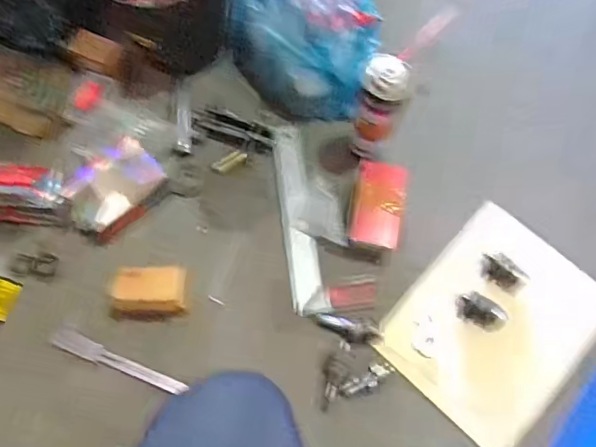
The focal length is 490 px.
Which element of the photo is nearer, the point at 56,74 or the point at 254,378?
the point at 254,378

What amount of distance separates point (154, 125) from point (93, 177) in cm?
13.9

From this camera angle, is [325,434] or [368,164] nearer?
[325,434]

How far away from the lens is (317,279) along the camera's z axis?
0.717 meters

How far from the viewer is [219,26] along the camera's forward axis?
84.2 centimetres

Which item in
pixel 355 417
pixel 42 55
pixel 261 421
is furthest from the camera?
pixel 42 55

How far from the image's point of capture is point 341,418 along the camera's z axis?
669 mm

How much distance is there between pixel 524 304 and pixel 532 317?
2.1 cm

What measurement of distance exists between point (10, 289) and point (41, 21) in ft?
1.431

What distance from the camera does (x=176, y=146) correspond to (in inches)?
30.32

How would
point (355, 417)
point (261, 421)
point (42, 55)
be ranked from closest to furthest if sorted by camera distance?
point (261, 421)
point (355, 417)
point (42, 55)

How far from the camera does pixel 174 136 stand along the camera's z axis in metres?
0.782

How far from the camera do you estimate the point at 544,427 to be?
658 millimetres

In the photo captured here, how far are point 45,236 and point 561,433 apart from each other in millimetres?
776

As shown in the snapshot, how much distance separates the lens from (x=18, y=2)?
0.784 meters

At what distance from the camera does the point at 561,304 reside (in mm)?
686

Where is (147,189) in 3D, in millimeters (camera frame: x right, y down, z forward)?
(-230, -51, 752)

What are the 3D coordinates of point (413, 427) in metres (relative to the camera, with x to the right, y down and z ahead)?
(0.150, 0.264, 0.639)

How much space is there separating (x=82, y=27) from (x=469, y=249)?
2.338ft

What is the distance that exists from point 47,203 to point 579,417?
0.802 metres

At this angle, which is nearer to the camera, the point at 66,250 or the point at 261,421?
the point at 261,421

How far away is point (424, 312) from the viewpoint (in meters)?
0.729

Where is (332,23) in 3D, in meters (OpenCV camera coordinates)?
(0.054, -0.308, 0.757)
